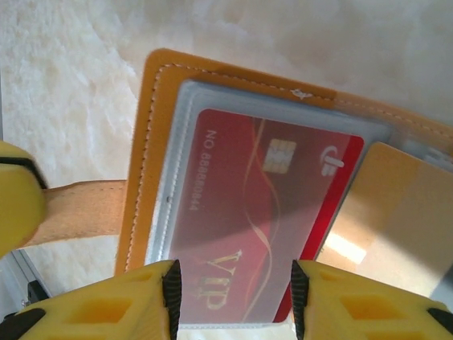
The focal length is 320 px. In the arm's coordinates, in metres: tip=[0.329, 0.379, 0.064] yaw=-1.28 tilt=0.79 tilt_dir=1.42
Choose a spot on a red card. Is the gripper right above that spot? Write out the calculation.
Red card: pixel (265, 181)
Spot straight below the gripper: (282, 249)
Gap right in the image: about 0.000 m
Gap up in the image: about 0.026 m
Image right, in the arm's axes = (cos(yaw), sin(yaw)) = (cos(-1.28), sin(-1.28)) = (0.287, -0.958)
Image up, in the arm's axes = (-sin(yaw), cos(yaw)) = (0.958, 0.287)
Move = gap right * image right + gap up * image up = 0.000 * (0.287, -0.958) + 0.026 * (0.958, 0.287) = (0.025, 0.007) m
Goal = tip + move = (0.329, 0.379) + (0.025, 0.007) = (0.354, 0.386) m
Distance to move = sqrt(0.025^2 + 0.007^2) = 0.026 m
Lined up (within 0.02 m)? 0.026 >= 0.02, so no
